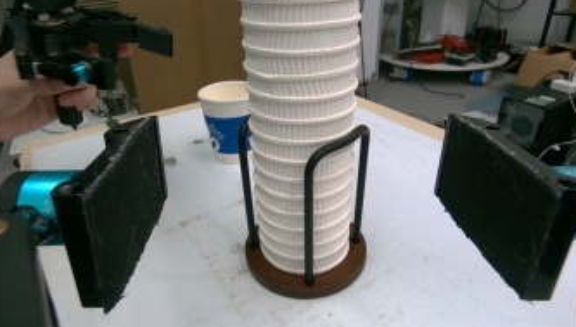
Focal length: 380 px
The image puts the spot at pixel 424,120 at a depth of 2.30 m.
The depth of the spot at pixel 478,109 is 2.39 m.
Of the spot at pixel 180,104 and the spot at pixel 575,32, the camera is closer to the spot at pixel 180,104.
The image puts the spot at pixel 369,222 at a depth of 0.38 m.
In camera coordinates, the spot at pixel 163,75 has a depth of 1.95 m.
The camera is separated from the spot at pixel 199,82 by 2.05 m.
